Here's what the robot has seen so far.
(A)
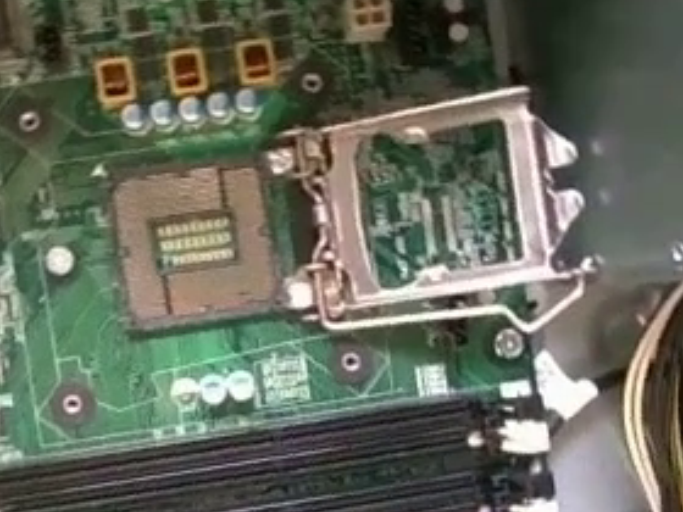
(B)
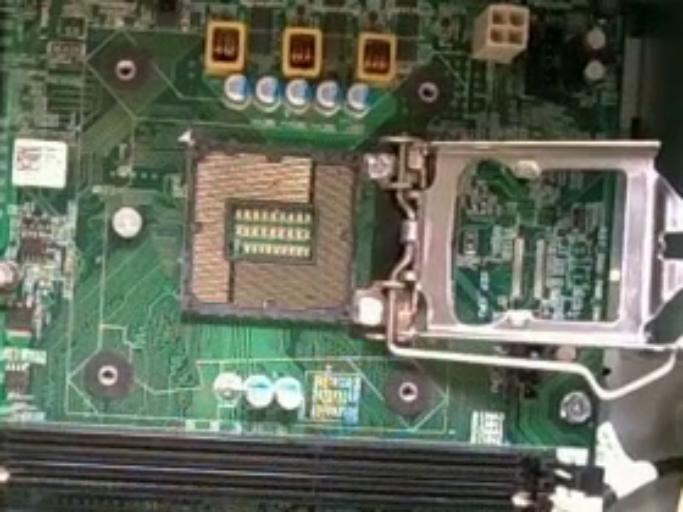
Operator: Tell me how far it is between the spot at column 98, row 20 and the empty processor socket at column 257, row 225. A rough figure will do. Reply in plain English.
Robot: Taking depth into account, the spot at column 98, row 20 and the empty processor socket at column 257, row 225 are 0.06 m apart.
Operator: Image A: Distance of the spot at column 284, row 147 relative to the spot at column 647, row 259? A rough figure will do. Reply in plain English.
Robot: The spot at column 284, row 147 lies at a distance from the spot at column 647, row 259 of about 0.10 m.
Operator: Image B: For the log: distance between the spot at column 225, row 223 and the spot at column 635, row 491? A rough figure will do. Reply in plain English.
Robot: The vector from the spot at column 225, row 223 to the spot at column 635, row 491 has a length of 0.13 m.
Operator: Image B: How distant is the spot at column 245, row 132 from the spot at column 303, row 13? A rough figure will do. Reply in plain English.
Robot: The actual distance between the spot at column 303, row 13 and the spot at column 245, row 132 is close to 0.03 m.
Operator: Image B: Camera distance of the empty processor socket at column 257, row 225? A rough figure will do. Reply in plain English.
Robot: Measured from the camera, the empty processor socket at column 257, row 225 is 0.24 m away.
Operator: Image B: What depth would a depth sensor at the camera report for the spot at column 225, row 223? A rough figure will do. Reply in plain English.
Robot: From the look of it, the spot at column 225, row 223 is 0.24 m from the camera.
